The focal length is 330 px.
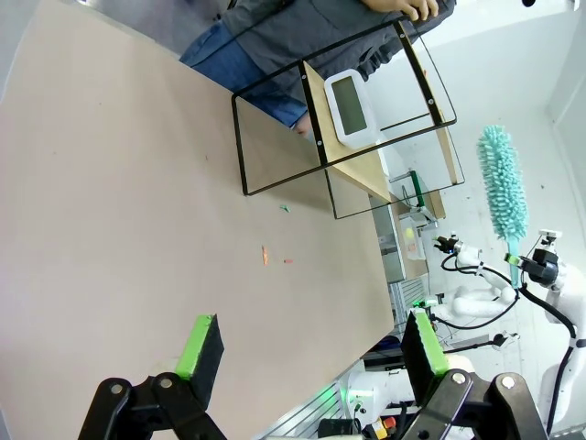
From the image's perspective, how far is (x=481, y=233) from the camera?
3236 millimetres

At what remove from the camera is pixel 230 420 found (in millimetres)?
394

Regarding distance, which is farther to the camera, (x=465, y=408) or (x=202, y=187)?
(x=202, y=187)

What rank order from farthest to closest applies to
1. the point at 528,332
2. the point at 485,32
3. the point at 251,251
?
the point at 528,332 → the point at 485,32 → the point at 251,251

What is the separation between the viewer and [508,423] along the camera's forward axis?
67 mm

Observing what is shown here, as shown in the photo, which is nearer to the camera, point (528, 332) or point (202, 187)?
point (202, 187)

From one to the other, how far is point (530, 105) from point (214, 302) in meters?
3.667

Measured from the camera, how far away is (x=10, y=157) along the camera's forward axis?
0.763 feet

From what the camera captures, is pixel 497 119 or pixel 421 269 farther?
pixel 497 119

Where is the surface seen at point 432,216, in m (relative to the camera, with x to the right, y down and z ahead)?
(1.117, -0.065, 2.495)

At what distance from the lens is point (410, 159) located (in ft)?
11.545

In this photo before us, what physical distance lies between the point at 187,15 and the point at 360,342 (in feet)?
6.466

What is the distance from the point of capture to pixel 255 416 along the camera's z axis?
43.9 centimetres

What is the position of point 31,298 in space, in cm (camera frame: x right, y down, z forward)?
(-23.7, 6.7, 22.9)

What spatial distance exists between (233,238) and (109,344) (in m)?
0.261

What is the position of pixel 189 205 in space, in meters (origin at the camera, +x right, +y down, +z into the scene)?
(-0.142, -0.026, 0.444)

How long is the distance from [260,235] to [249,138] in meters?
0.192

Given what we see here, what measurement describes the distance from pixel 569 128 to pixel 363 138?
329.7 centimetres

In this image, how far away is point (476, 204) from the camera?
10.755 ft

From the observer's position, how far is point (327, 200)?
882 mm

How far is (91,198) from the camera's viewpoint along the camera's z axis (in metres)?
0.313

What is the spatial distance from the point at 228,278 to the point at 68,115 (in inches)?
12.29

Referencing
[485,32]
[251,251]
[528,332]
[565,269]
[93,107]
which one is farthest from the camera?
[528,332]
